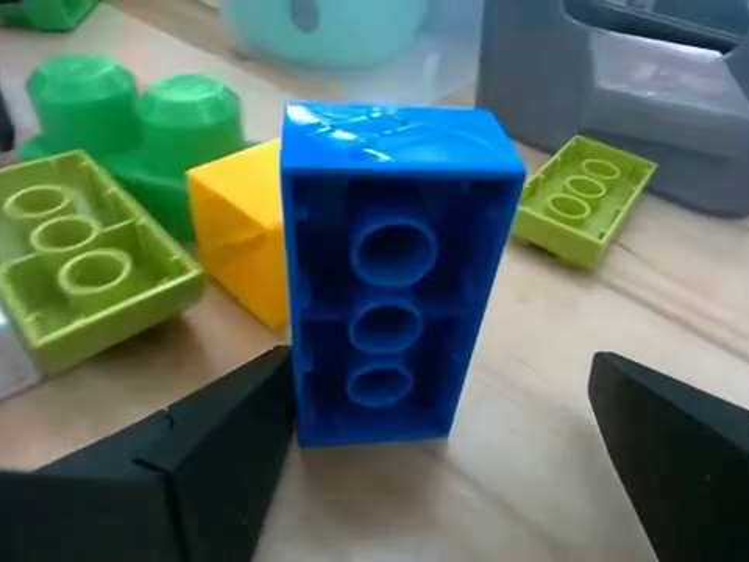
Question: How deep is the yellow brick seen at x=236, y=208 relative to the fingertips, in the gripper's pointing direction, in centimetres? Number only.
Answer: 1.5

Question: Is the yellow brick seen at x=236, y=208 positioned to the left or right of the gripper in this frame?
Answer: left

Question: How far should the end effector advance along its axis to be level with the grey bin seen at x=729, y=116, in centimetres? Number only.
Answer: 7.8

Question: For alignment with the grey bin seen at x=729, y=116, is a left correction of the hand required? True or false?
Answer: false

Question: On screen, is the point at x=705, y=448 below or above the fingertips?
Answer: below

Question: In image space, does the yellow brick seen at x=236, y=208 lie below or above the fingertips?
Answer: above

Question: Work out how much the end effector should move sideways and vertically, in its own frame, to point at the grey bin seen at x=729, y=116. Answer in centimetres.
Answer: right by 9.7; up by 4.9

